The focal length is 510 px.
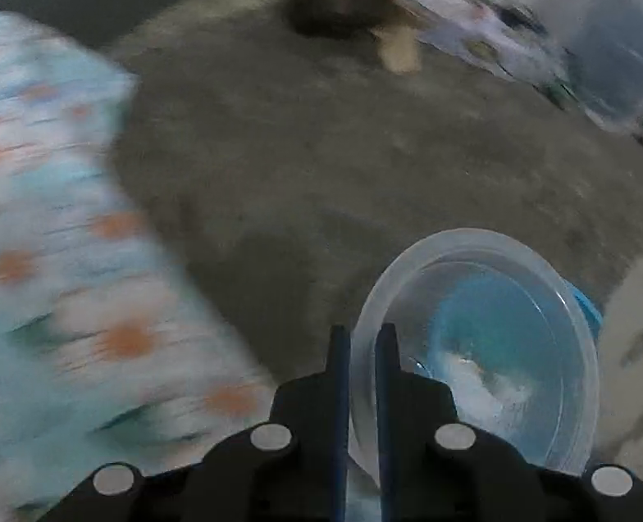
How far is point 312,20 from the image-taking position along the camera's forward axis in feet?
3.352

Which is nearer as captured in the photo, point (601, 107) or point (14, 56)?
point (14, 56)

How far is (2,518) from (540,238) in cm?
91.4

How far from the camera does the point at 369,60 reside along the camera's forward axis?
1055 mm

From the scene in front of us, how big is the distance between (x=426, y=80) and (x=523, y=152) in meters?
0.267

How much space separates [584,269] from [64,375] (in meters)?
0.899

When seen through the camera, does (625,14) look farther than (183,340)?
Yes

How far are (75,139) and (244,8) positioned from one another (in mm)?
991

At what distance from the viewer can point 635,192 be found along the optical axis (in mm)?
990

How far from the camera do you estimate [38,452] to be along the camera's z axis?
0.169 metres

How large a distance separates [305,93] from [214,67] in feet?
0.660

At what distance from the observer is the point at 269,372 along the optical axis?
69.0cm

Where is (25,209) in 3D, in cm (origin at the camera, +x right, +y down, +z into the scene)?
(-15.0, -2.3, 22.3)

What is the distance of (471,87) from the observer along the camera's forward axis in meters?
1.070

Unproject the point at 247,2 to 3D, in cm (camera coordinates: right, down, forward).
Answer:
(-19.2, -62.6, 110.8)

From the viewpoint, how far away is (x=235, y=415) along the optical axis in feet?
0.644

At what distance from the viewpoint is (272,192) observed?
0.837 meters

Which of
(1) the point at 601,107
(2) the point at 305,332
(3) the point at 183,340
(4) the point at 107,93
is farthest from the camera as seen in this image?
(1) the point at 601,107

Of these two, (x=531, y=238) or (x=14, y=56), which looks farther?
(x=531, y=238)

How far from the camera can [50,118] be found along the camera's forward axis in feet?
0.839

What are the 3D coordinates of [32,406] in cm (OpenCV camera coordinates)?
(-12.0, 6.2, 17.8)

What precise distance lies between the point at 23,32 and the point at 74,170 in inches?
6.69

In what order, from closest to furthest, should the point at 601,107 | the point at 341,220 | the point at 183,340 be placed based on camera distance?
1. the point at 183,340
2. the point at 341,220
3. the point at 601,107
